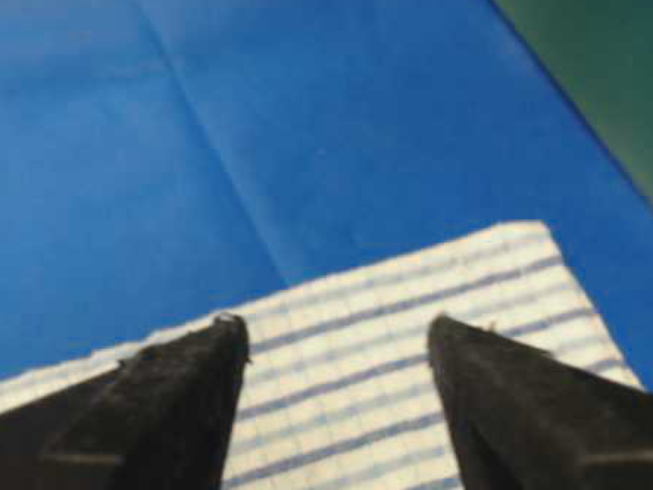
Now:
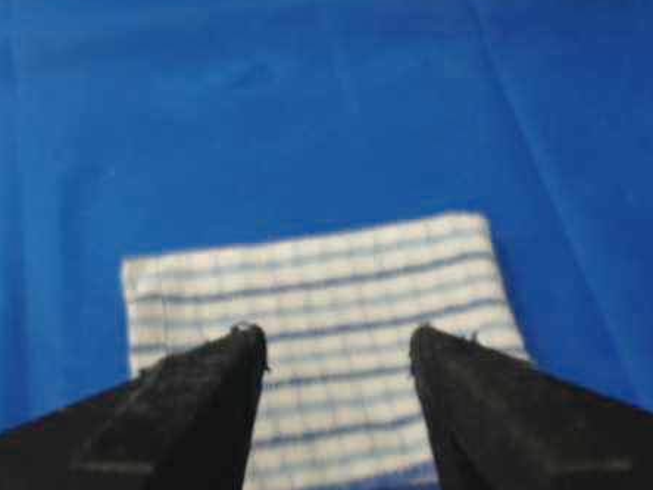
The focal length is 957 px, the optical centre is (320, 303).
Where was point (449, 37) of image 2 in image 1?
[135, 89]
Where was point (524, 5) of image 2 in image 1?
[218, 34]
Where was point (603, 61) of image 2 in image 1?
[314, 83]
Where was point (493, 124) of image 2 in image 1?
[196, 184]
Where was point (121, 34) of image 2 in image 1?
out of view
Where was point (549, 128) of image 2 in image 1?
[261, 176]
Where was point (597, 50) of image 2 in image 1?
[306, 73]
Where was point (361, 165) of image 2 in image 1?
[43, 268]
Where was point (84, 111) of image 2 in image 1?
out of view
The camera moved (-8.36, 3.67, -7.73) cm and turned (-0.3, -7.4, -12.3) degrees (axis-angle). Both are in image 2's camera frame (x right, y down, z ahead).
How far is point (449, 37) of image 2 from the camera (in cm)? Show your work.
In image 1: (135, 89)
Lens distortion: small
Without the rotation = (135, 89) rotated by (0.3, 7.4, 12.3) degrees = (309, 66)
Parallax in x = 309 - 449 = -140 px
Pixels from centre = 309 - 320 = -11 px
Depth = (focal length * move right - pixels from centre * move ahead) / parallax = (957 * (-8.36) - (-11) * (-7.73)) / (-140) = (-8000.52 - 85.03) / (-140) = -8085.55 / (-140) = 57.8 cm
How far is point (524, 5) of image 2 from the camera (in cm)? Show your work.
In image 1: (218, 34)
Lens distortion: small
Without the rotation = (218, 34) rotated by (0.3, 7.4, 12.3) degrees = (401, 27)
Parallax in x = 401 - 524 = -123 px
Pixels from centre = 401 - 320 = 81 px
Depth = (focal length * move right - pixels from centre * move ahead) / parallax = (957 * (-8.36) - 81 * (-7.73)) / (-123) = (-8000.52 - (-626.13)) / (-123) = -7374.39 / (-123) = 60.0 cm
